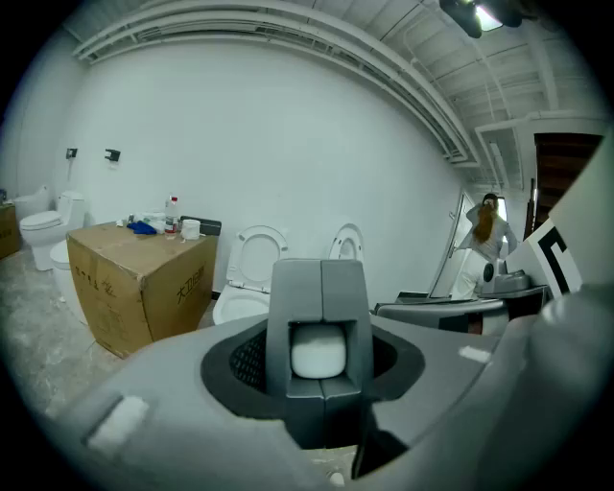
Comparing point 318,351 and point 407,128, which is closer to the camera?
point 318,351

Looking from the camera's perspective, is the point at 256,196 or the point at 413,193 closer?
the point at 256,196

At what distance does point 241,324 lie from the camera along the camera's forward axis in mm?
83

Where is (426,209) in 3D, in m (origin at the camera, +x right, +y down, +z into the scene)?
(1.553, -0.454, 1.561)

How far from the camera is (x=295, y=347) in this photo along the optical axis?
0.079 m

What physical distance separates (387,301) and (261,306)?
1592mm

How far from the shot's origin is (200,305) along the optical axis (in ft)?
2.783

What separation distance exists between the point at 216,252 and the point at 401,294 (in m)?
2.219

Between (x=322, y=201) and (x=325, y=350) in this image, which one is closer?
(x=325, y=350)

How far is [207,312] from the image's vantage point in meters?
0.964

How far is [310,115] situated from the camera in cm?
99.8

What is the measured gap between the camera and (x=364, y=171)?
4.028 ft

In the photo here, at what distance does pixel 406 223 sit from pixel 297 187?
1.307 m

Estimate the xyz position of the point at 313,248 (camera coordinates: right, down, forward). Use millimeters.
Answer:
(48, 42, 1256)

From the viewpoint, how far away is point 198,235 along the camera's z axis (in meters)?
0.745

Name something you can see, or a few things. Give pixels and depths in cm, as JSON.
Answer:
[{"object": "white handle", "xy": [318, 350], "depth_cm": 7.8}, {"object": "toilet", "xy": [252, 279], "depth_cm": 86.5}]

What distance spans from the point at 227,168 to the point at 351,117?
3.954 feet

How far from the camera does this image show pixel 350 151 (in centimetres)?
115.5
